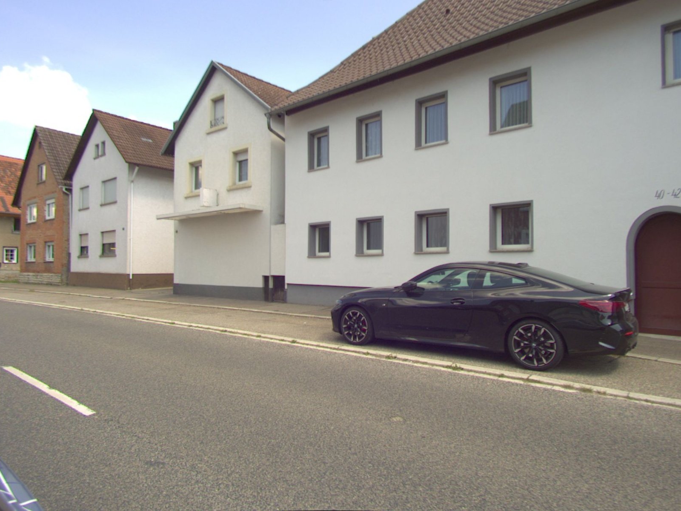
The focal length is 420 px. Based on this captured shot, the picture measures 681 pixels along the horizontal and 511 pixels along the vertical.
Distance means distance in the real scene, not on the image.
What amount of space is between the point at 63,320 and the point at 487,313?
10.9 meters

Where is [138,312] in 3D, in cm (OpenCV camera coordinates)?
(-622, 171, 1293)

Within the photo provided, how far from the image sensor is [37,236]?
28.8m

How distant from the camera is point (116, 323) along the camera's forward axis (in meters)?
10.9

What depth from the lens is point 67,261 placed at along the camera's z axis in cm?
2629

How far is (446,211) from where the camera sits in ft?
33.4

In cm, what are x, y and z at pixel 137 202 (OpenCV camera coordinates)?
(-1037, -262, 2142)

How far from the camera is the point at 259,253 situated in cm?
1453

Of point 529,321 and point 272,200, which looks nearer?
point 529,321

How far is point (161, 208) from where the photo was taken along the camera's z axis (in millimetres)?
22403

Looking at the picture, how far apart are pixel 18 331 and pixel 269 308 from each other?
6.19 meters

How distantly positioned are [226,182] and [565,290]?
1302 centimetres

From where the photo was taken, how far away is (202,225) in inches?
655

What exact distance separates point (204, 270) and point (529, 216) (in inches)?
477

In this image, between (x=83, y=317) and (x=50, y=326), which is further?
(x=83, y=317)

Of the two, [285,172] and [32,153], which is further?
[32,153]

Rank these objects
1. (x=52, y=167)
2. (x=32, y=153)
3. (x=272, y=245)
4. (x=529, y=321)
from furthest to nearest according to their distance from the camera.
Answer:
(x=32, y=153) > (x=52, y=167) > (x=272, y=245) > (x=529, y=321)

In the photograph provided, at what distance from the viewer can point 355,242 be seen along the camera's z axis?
39.1 feet

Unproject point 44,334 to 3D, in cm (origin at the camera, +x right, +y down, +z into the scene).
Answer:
(-634, 165, 897)

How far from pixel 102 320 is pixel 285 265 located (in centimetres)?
541

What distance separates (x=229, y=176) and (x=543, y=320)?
41.9 feet

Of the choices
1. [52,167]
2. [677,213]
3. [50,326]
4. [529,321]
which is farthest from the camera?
[52,167]

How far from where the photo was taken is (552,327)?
17.8 ft
